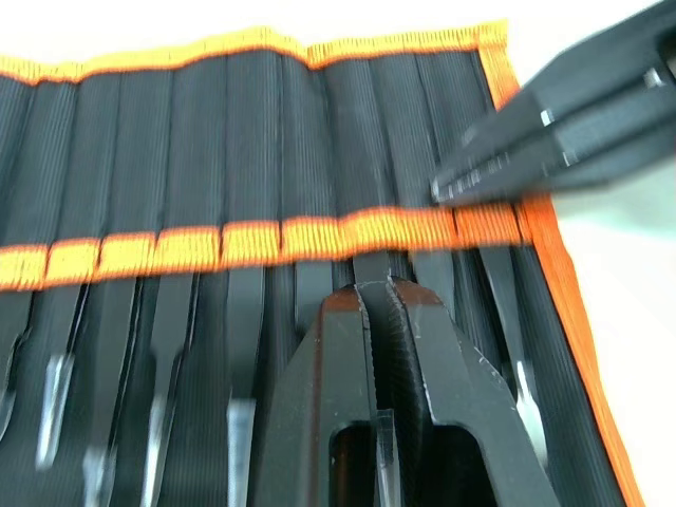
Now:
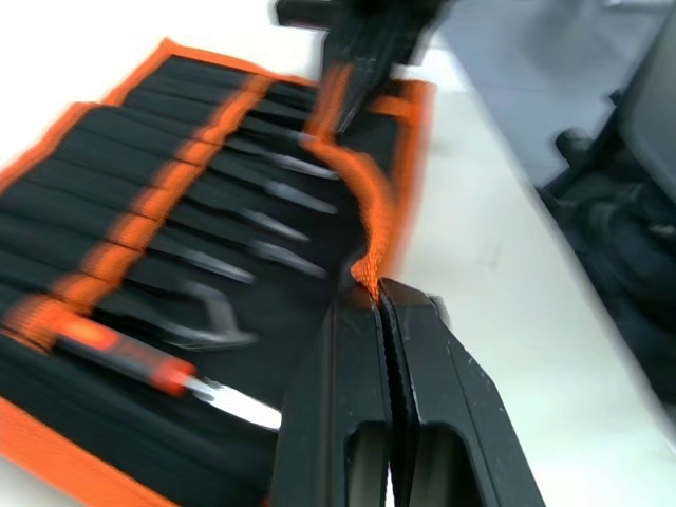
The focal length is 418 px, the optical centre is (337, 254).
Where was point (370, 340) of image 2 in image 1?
on the gripper
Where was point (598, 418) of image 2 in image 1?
out of view
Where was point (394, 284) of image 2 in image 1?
on the gripper
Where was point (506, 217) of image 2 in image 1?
out of view
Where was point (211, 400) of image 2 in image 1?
out of view
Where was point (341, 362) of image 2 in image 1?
on the gripper
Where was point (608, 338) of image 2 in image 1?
out of view
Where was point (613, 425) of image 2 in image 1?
out of view
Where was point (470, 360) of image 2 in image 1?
on the gripper
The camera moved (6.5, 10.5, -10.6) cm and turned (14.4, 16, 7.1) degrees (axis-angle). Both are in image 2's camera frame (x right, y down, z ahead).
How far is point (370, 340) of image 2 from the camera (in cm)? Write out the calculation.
Match in image 1: it moves with the camera, so can't triangulate
Depth by eye ≈ 6.9 cm
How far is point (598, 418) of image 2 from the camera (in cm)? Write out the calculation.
Match in image 1: out of view, so can't triangulate
Depth by eye ≈ 15.1 cm
